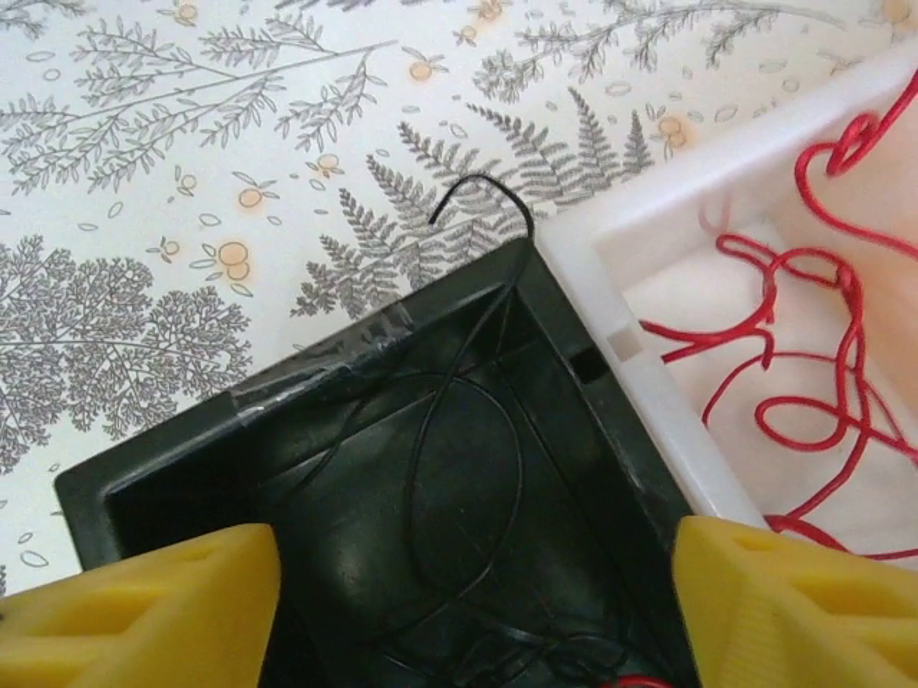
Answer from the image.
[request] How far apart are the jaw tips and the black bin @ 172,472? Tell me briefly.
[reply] Approximately 0.074 metres.
